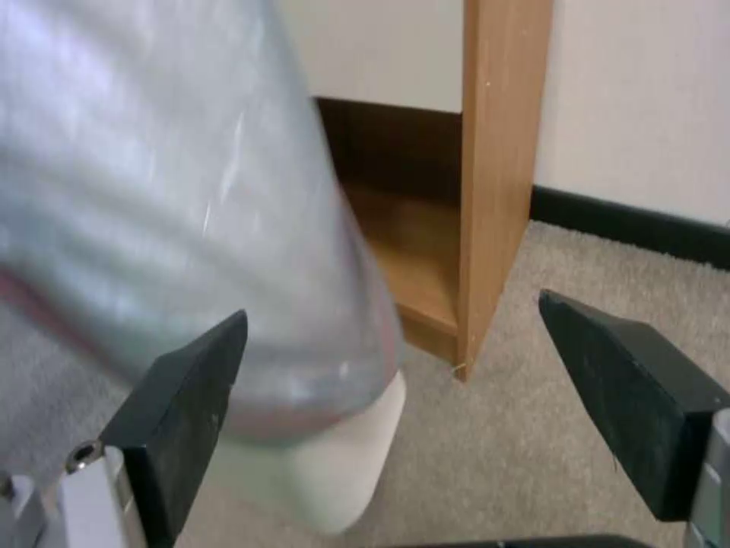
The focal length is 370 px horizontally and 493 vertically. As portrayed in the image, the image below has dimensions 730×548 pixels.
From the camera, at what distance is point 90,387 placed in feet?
1.937

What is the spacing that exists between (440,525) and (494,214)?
0.983 feet

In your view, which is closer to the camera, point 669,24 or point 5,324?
point 669,24

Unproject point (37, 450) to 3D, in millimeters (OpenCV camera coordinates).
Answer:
(-464, 185, 516)

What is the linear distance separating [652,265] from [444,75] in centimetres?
50.8

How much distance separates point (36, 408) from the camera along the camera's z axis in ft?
1.858

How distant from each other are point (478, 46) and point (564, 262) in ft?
1.371

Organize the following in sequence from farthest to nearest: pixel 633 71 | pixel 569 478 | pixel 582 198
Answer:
pixel 582 198, pixel 633 71, pixel 569 478

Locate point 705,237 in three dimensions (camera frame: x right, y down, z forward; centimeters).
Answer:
(54.7, -4.7, 58.5)

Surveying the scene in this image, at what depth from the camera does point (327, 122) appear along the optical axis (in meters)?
0.788

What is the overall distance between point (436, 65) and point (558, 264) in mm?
432

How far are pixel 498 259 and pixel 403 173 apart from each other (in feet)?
0.842

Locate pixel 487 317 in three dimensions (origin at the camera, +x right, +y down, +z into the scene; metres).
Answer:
(0.187, 0.047, 0.566)

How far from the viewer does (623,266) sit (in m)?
0.620

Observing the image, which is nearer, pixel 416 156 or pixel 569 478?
pixel 569 478

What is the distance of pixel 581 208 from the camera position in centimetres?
66.9

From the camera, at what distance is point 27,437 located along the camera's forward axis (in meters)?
0.533

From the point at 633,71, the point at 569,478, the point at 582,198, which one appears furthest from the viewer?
the point at 582,198

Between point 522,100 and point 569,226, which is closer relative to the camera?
point 522,100

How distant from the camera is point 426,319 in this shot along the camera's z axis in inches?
20.42

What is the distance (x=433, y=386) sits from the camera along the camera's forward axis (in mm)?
535

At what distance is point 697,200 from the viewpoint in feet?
1.857

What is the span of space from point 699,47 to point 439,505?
560mm
